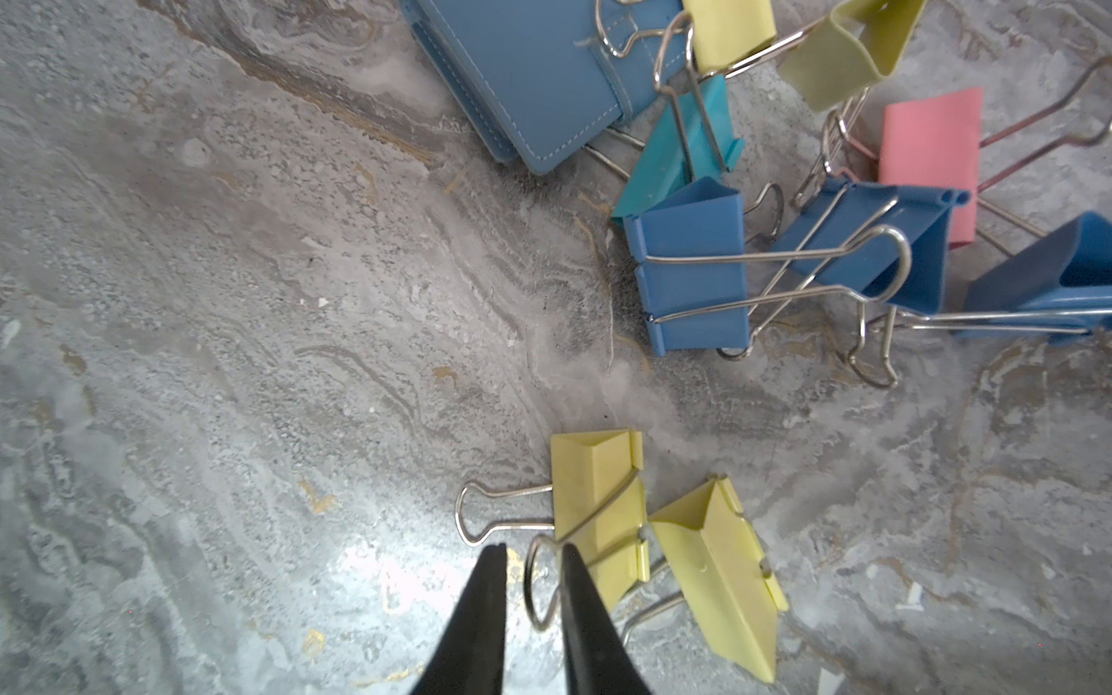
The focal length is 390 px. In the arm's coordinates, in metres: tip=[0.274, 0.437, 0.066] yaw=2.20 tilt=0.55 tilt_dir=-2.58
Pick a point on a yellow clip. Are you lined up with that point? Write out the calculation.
Yellow clip: at (595, 498)
Spot straight below the gripper: (530, 499)
Offset right in the picture ≈ 0.021 m
Offset up in the picture ≈ 0.006 m
Picture right, in the arm's axes = (cos(yaw), sin(yaw)) = (cos(2.20), sin(2.20)) = (-0.589, 0.808)
Picture up, in the arm's axes = (-sin(yaw), cos(yaw)) = (-0.808, -0.589)
Move = offset right × picture right + offset up × picture up = 0.021 × (-0.589, 0.808) + 0.006 × (-0.808, -0.589) = (-0.017, 0.013) m
Goal = tip + move = (0.274, 0.437) + (-0.017, 0.013) = (0.257, 0.450) m
Length of the move = √((-0.017)² + 0.013²) = 0.021 m
Lined up (within 0.02 m)? 0.021 ≥ 0.02, so no
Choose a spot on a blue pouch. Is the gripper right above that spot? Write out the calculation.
Blue pouch: at (530, 77)
Spot straight below the gripper: (530, 499)
Offset right in the picture ≈ 0.000 m
Offset up in the picture ≈ 0.139 m
Picture right, in the arm's axes = (cos(yaw), sin(yaw)) = (cos(2.20), sin(2.20)) = (-0.589, 0.808)
Picture up, in the arm's axes = (-sin(yaw), cos(yaw)) = (-0.808, -0.589)
Move = offset right × picture right + offset up × picture up = 0.000 × (-0.589, 0.808) + 0.139 × (-0.808, -0.589) = (-0.112, -0.082) m
Goal = tip + move = (0.274, 0.437) + (-0.112, -0.082) = (0.162, 0.355) m
Length of the move = √((-0.112)² + (-0.082)²) = 0.139 m
Lined up (within 0.02 m)? 0.139 ≥ 0.02, so no
